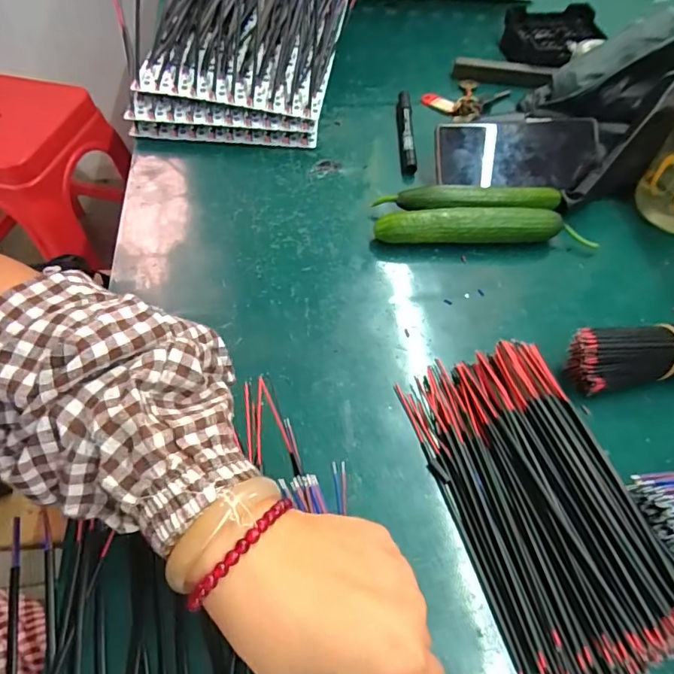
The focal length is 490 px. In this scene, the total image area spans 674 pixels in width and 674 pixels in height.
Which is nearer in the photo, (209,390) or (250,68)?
(209,390)

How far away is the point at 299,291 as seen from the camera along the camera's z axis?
415mm

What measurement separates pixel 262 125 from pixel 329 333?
264mm

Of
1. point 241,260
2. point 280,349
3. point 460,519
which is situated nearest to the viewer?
point 460,519

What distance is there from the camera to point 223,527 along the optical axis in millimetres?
203

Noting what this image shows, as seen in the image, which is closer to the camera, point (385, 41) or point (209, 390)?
point (209, 390)

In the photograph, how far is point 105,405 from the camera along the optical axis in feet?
0.723

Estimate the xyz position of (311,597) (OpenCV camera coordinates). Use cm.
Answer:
(-1.1, 10.6, 19.9)

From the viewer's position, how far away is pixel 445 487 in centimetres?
32.5

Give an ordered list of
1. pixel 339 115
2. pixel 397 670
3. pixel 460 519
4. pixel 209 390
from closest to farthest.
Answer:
pixel 397 670 → pixel 209 390 → pixel 460 519 → pixel 339 115

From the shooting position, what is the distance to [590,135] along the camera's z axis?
495 mm

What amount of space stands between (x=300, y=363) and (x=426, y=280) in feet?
0.462

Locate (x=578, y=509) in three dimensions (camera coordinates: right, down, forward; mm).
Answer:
(150, 107, 304)

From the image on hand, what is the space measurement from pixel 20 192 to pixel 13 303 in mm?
959

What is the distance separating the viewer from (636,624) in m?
0.266

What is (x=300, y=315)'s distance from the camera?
15.79 inches

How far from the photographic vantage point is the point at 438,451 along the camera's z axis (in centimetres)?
33.9

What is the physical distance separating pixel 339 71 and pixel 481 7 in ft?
1.050

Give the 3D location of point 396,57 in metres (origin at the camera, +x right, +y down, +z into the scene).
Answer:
(0.090, -0.420, 0.736)

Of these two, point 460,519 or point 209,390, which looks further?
point 460,519

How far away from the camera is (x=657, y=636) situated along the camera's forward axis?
0.263 m

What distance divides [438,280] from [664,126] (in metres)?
0.265

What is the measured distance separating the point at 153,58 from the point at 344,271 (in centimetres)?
34.1
